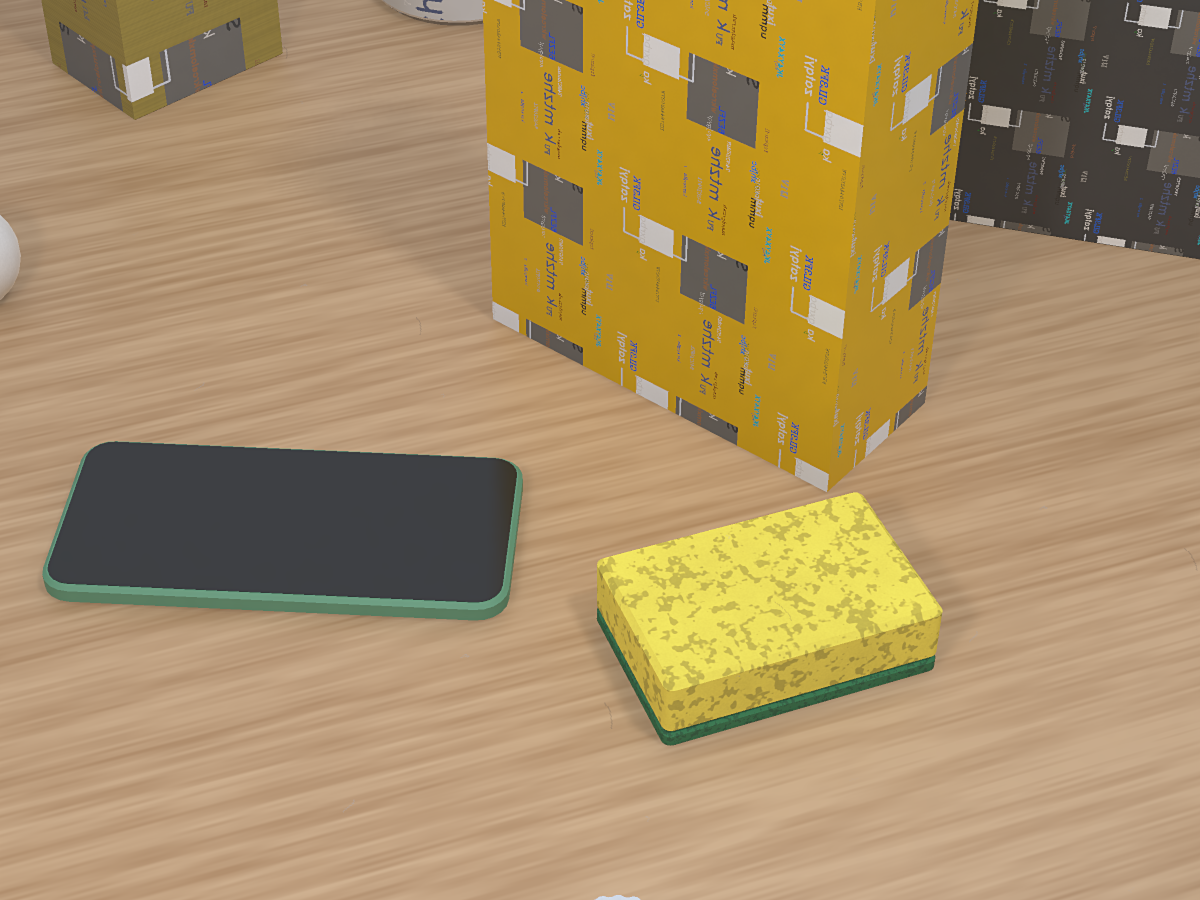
Could you estimate how far the phone at x=288, y=531 is from the camera?
Answer:
0.766 m.
Could you estimate how far the sponge at x=765, y=617 is from the camera?
Answer:
0.708 m.
Could you estimate how far pixel x=534, y=797 is from the camera?
Answer:
0.688 m.
